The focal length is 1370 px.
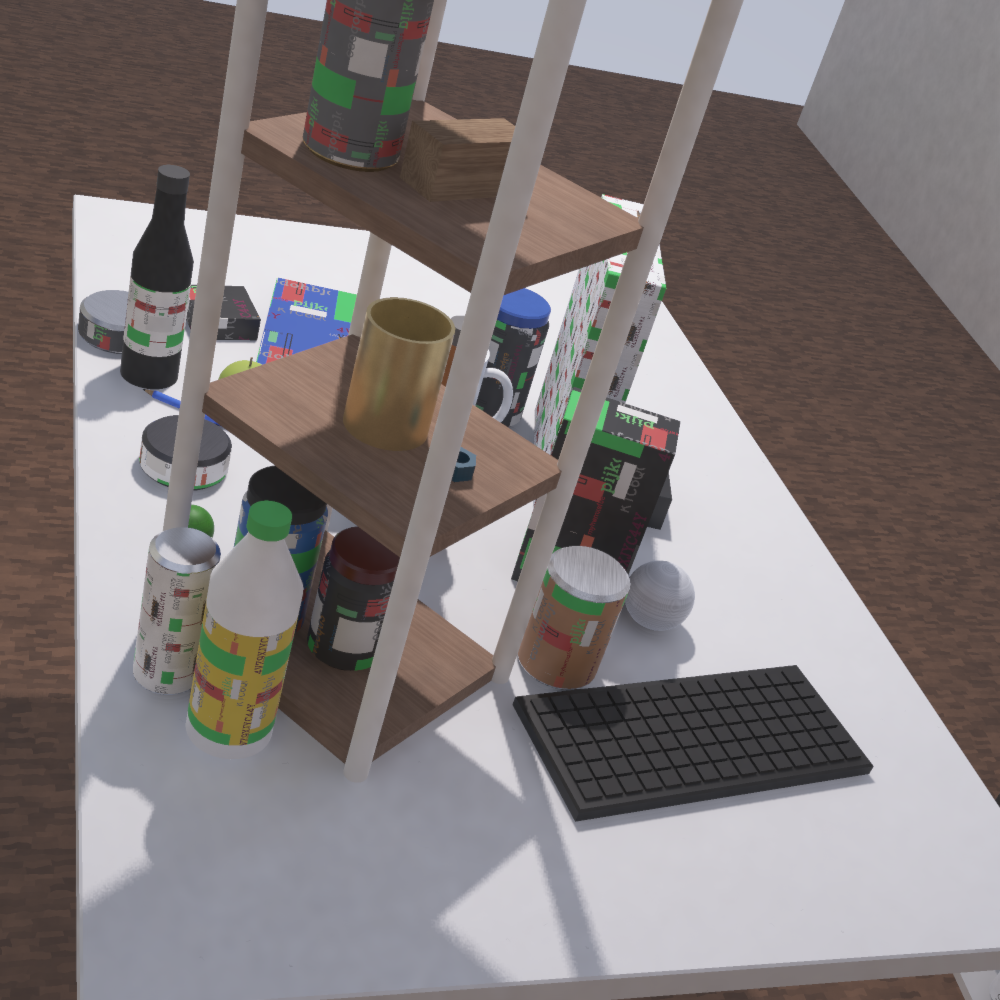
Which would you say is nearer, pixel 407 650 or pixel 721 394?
pixel 407 650

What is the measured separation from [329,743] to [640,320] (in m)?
0.505

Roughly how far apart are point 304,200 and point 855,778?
3.234 meters

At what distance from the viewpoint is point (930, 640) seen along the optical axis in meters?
3.051

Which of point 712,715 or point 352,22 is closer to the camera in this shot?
point 352,22

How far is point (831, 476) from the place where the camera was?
3541mm

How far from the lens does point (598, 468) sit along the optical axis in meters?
1.233

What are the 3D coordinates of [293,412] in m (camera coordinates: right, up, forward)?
(-0.157, 0.066, 1.039)

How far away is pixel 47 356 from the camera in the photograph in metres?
3.084

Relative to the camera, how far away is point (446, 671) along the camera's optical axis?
1.163 metres

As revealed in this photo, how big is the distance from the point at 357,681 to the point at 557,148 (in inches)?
163.52

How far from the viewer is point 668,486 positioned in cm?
144.7

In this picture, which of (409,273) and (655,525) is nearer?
(655,525)

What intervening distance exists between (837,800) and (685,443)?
548 millimetres

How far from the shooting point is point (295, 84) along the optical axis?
4866 mm

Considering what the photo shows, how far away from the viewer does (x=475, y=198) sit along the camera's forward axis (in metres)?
0.917

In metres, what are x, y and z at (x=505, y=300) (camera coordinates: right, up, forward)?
(0.006, 0.214, 1.470)
